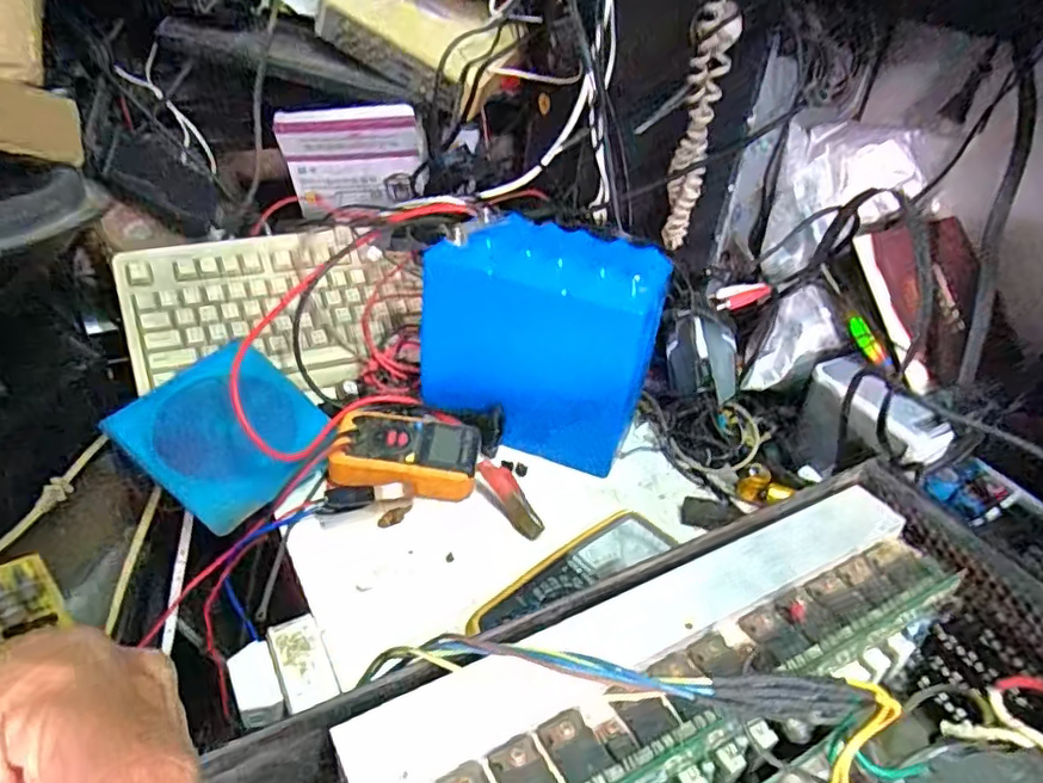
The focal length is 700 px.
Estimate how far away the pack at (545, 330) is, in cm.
59.5
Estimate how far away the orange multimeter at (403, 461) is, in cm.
55.9
